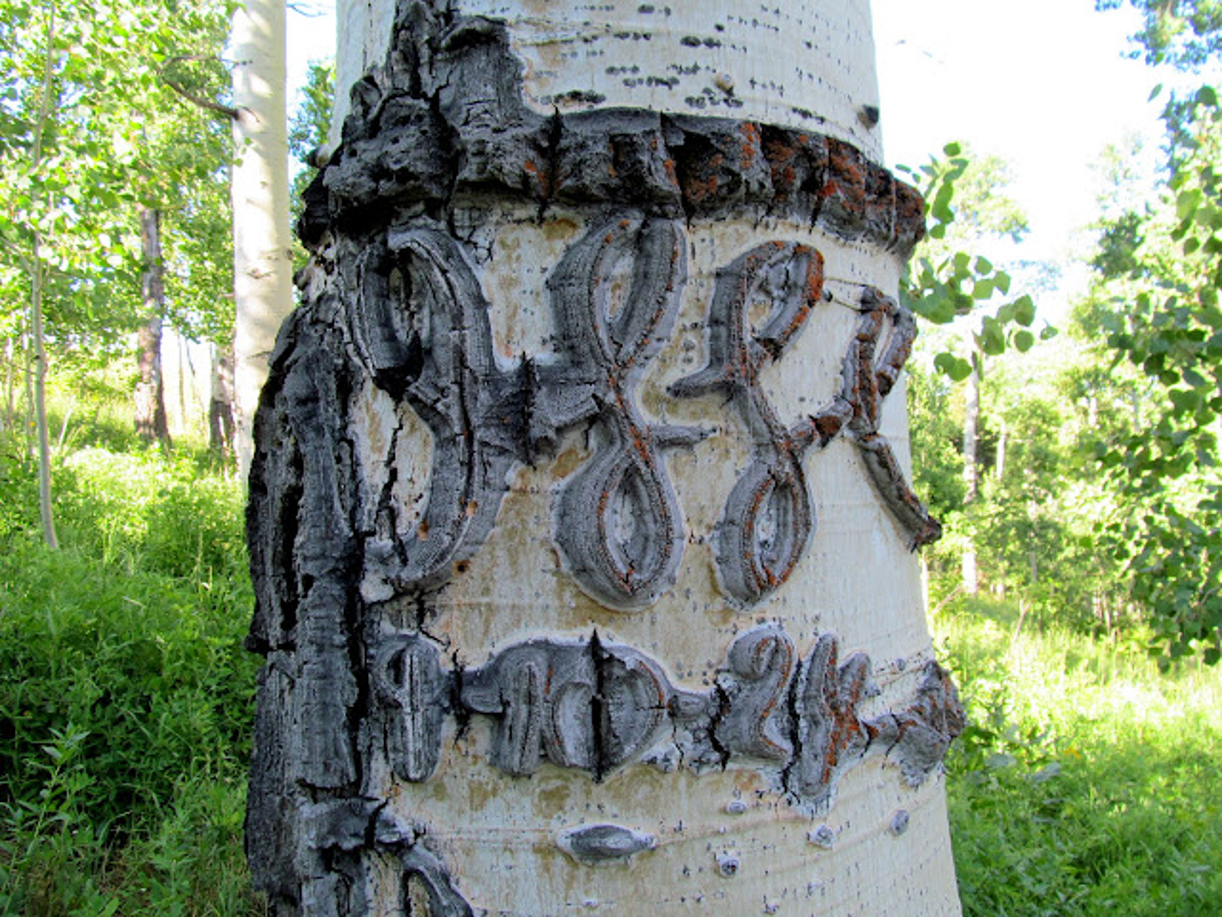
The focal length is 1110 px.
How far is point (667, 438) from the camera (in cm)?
50.7
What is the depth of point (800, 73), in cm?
52.7
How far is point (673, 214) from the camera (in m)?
0.512
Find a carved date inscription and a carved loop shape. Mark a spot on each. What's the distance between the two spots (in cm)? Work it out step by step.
Carved date inscription: pixel (667, 717), depth ≈ 50.5 cm
Carved loop shape: pixel (629, 449), depth ≈ 50.5 cm
Gap across the image ≈ 12.3 cm
Depth gap = 50.5 − 50.5 = 0.0 cm
Straight-line distance = √(gap across the image² + depth gap²) = √(12.3² + 0.0²) = 12.3 cm
